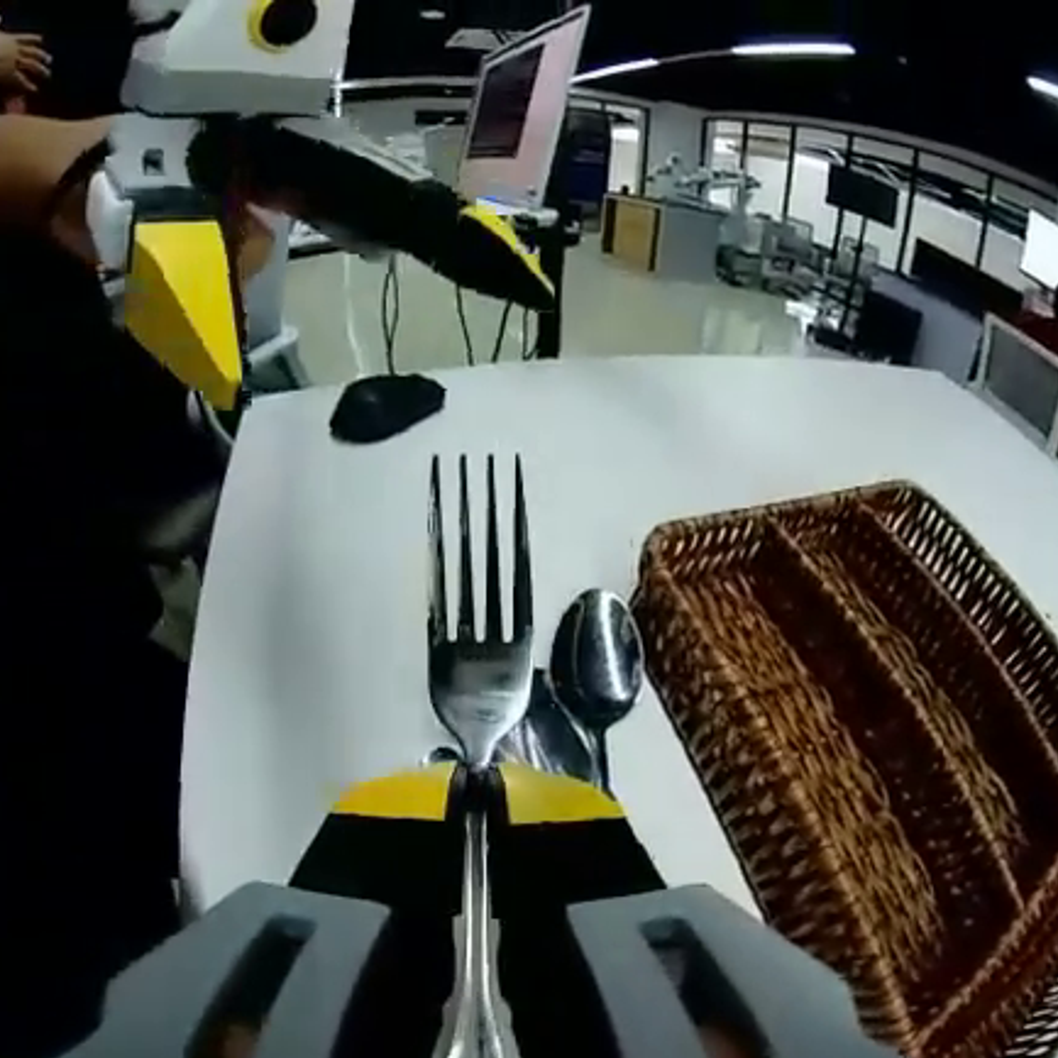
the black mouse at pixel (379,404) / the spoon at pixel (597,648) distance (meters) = 0.266
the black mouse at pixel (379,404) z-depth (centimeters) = 39.5
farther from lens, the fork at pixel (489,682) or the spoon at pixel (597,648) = spoon
